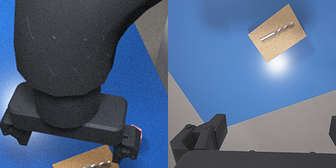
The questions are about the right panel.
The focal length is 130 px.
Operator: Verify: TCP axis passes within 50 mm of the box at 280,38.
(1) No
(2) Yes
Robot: 1
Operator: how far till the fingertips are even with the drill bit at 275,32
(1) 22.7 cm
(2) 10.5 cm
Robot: 1
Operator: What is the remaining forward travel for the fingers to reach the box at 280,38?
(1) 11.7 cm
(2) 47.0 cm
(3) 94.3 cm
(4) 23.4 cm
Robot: 4
